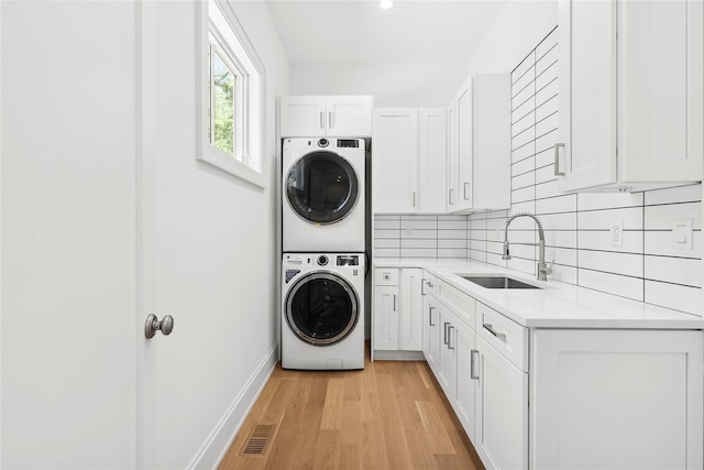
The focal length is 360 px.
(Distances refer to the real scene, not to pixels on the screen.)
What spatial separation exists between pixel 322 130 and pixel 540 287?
204 centimetres

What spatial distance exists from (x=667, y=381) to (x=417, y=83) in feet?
10.6

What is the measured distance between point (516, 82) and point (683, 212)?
1.65 m

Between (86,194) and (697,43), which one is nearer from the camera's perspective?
(86,194)

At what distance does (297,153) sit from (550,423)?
2.42 metres

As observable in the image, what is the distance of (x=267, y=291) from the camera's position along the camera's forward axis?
9.11 ft

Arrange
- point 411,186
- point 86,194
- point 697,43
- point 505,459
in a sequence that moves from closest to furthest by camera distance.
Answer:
point 86,194 → point 697,43 → point 505,459 → point 411,186

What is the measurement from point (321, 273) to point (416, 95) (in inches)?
82.4

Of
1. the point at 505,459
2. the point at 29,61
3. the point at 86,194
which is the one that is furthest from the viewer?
the point at 505,459

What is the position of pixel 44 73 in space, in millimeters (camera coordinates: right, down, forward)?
(-515, -271, 609)

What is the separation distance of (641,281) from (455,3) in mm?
2255

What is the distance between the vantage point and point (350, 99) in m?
3.08

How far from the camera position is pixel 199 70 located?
1.51 m

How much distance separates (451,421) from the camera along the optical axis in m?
2.14

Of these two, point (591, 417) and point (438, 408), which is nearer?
point (591, 417)

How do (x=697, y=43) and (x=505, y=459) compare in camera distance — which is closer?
(x=697, y=43)

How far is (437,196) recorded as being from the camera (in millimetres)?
3328

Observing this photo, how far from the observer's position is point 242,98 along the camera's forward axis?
2.55 m

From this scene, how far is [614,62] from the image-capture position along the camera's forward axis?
1.22 m

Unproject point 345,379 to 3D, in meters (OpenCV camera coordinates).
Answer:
(-0.05, 1.09, 2.76)

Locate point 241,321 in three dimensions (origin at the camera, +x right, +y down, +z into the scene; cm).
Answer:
(-65, 51, 212)

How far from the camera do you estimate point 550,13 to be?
82.9 inches

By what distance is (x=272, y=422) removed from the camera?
7.00 feet
